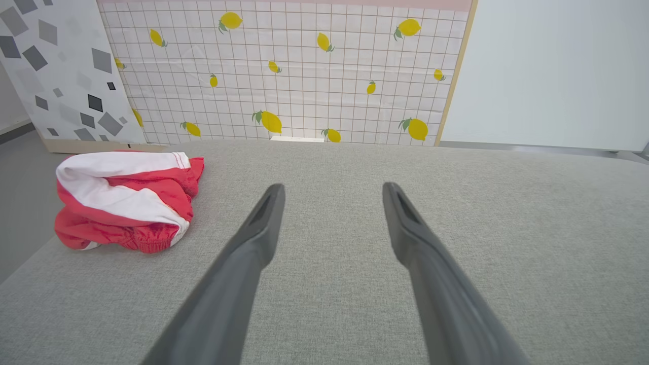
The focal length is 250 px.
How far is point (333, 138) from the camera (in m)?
1.02
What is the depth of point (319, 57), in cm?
85.8
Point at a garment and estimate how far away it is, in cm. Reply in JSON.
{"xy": [124, 206], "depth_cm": 24.4}
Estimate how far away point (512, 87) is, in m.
1.00
